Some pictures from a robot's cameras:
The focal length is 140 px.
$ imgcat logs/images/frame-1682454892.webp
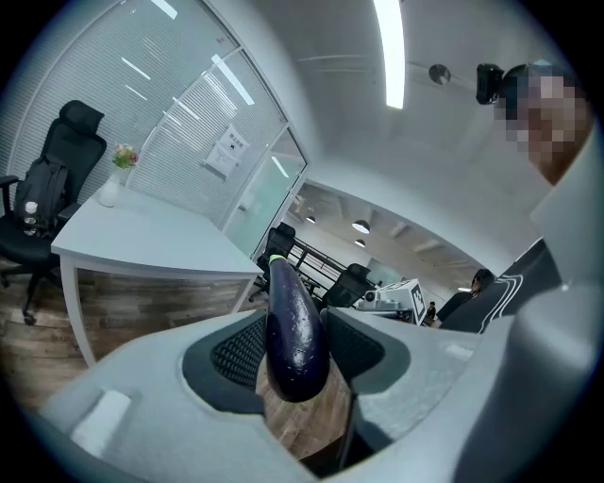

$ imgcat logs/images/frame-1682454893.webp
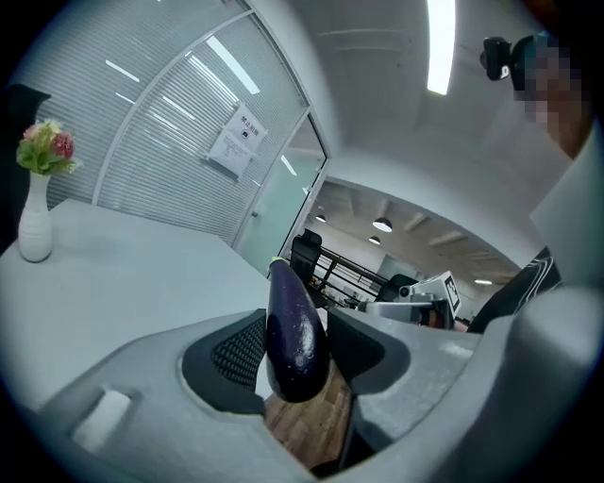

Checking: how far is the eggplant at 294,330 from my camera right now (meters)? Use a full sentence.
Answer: The image puts the eggplant at 294,330 at a depth of 0.09 metres.
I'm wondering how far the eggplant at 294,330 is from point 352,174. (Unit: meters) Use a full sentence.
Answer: A straight line from point 352,174 to the eggplant at 294,330 would be 2.43 metres long.
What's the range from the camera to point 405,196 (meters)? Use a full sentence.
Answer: Seen from the camera, point 405,196 lies at a depth of 1.77 metres.
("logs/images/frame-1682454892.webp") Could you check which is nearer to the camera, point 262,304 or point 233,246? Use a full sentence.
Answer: Of point 262,304 and point 233,246, the shallower in depth is point 233,246.
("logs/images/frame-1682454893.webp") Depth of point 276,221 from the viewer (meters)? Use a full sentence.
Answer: The camera's distance to point 276,221 comes out to 2.13 metres.
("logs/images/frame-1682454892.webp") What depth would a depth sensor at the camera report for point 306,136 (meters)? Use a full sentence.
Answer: From the lens, point 306,136 is about 2.06 metres away.
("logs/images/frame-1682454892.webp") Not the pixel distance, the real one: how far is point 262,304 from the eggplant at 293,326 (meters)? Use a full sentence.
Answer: Taking depth into account, point 262,304 and the eggplant at 293,326 are 2.16 metres apart.
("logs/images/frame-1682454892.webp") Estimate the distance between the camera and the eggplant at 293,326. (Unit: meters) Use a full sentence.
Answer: The distance between the lens and the eggplant at 293,326 is 0.09 metres.
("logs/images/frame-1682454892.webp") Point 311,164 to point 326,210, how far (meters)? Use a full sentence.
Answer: Measured in 3D, the distance from point 311,164 to point 326,210 is 2.91 metres.
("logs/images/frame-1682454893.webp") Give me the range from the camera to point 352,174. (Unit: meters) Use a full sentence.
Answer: From where the picture was taken, point 352,174 is about 2.08 metres away.
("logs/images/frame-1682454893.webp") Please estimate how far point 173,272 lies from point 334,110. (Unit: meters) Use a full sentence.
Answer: From point 173,272 to point 334,110 it is 2.51 metres.
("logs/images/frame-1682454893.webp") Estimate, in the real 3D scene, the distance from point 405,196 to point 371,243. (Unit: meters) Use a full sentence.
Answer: A straight line from point 405,196 to point 371,243 would be 3.19 metres long.
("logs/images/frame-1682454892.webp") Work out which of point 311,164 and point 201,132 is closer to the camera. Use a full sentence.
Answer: Of point 201,132 and point 311,164, the one nearer the lens is point 201,132.
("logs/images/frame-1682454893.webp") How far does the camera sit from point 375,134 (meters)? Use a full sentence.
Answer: In camera coordinates, point 375,134 has a depth of 2.04 metres.
